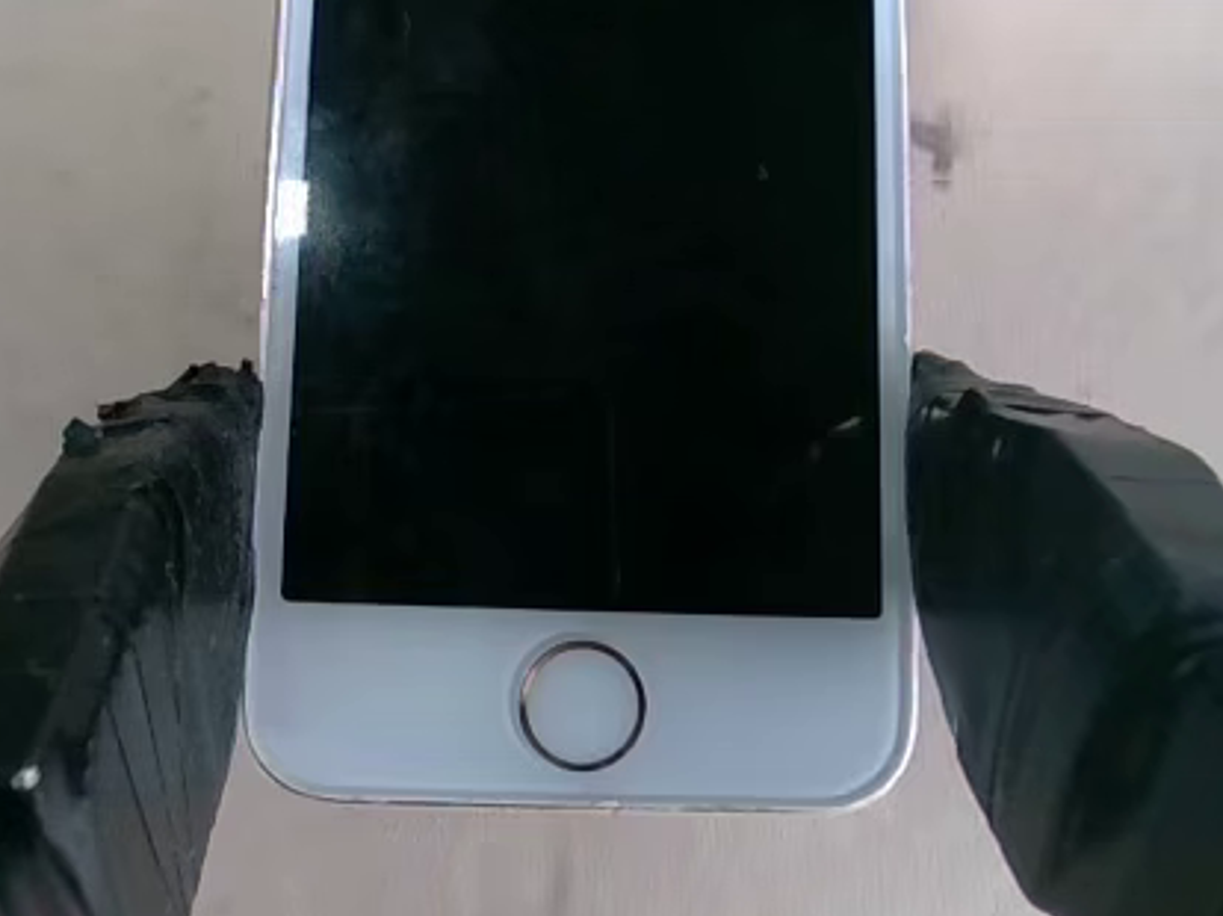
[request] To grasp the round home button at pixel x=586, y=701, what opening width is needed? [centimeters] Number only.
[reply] 1.1
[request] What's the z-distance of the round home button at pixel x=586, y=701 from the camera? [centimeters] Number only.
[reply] 9.4
